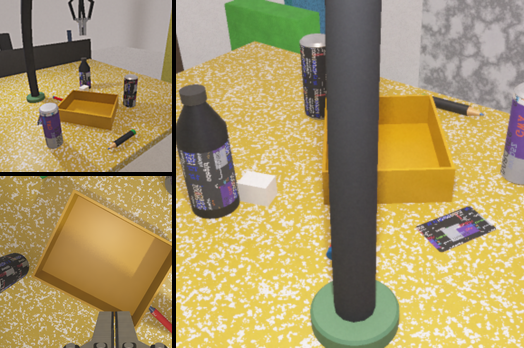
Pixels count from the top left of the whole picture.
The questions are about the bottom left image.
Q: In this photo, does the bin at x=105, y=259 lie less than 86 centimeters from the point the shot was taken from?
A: Yes.
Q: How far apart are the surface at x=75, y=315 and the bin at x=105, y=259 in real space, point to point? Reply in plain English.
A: It's about 13.5 centimeters.
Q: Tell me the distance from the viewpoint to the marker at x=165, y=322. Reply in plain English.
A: Roughly 46.1 centimeters from the viewpoint.
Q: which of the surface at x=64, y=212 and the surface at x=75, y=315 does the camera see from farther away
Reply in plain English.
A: The surface at x=75, y=315.
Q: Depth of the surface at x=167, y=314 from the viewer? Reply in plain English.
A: 47.2 centimeters or so.
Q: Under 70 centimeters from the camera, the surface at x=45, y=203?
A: Yes.
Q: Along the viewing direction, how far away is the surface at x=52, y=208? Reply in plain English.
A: 45.6 centimeters.
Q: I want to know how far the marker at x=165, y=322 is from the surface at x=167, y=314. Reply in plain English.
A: Looks like 2.0 centimeters.
